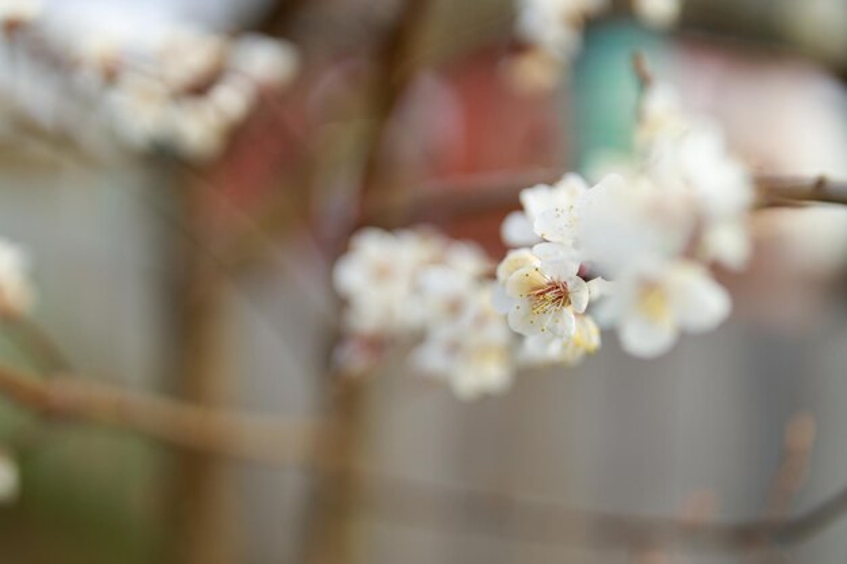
more remote of the spot at pixel (92, 402) and the flower petal seen at (698, 299) ... the spot at pixel (92, 402)
distance the flower petal seen at (698, 299) to the open flower seen at (666, 306) ... 1.0 centimetres
the spot at pixel (92, 402) ↔ the spot at pixel (541, 290) distance ... 18.7 centimetres
depth of the open flower seen at (666, 306) ... 27.4 centimetres
distance from the spot at pixel (651, 337) to the spot at pixel (720, 190) ... 3.5 centimetres
the spot at pixel (720, 190) distance from lens ... 28.1 centimetres
